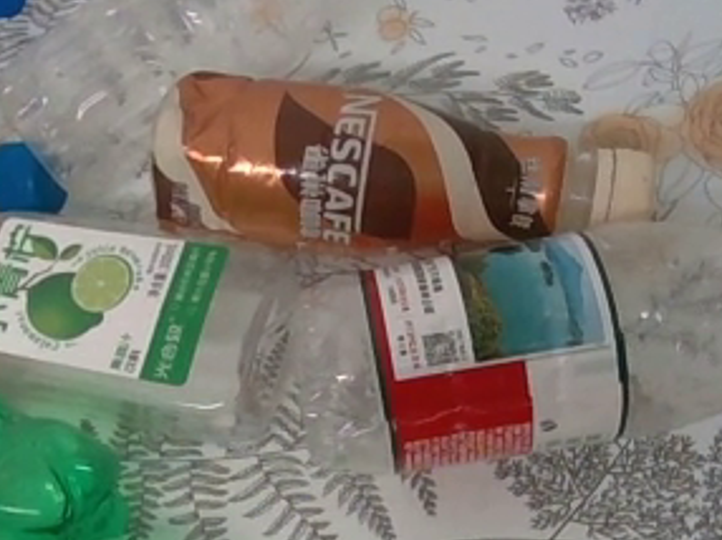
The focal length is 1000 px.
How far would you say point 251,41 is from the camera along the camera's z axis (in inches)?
15.18

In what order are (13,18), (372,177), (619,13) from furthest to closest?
(13,18) > (619,13) > (372,177)

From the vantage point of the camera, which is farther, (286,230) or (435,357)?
(286,230)

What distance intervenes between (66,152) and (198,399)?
113 millimetres

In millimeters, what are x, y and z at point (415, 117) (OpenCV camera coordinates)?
(16, -49, 334)

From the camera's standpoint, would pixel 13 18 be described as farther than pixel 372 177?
Yes

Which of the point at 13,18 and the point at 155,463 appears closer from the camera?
the point at 155,463

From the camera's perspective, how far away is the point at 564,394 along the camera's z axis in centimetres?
27.8

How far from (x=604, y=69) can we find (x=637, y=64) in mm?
11

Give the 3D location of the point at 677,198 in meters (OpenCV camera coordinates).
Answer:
(0.106, -0.023, 0.359)

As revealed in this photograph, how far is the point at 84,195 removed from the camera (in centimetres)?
37.2

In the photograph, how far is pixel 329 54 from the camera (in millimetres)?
418

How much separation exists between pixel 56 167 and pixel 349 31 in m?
0.134

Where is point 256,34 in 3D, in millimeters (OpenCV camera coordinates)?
(-41, -89, 386)

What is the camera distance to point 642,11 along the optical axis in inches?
15.59

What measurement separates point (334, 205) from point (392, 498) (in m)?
0.098

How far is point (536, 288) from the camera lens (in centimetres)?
28.1

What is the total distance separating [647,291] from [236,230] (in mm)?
136

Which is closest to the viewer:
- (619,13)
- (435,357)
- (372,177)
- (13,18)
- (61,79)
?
(435,357)

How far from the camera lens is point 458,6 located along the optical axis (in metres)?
0.415

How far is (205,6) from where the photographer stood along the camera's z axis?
1.214ft

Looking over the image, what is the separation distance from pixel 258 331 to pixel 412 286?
0.063 metres

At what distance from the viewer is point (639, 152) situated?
1.110ft
